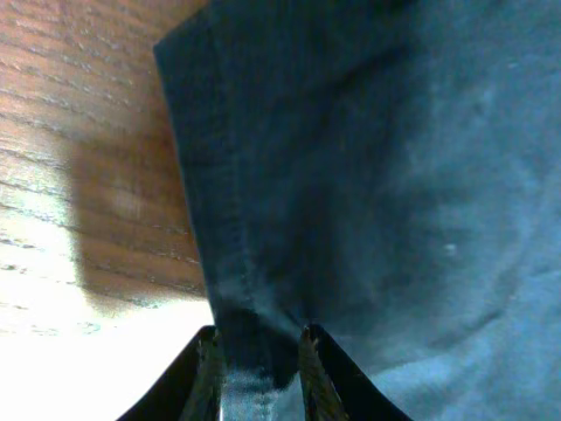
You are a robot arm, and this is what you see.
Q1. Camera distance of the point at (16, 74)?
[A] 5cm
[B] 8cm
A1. [B] 8cm

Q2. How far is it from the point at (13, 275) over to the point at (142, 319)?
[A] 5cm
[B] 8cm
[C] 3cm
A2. [C] 3cm

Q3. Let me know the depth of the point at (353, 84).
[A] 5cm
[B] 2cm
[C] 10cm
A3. [C] 10cm

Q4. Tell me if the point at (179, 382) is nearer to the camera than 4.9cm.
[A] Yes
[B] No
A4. [B] No

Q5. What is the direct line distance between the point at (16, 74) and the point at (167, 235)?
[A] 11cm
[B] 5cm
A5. [B] 5cm

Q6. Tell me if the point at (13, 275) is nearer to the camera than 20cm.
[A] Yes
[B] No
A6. [A] Yes

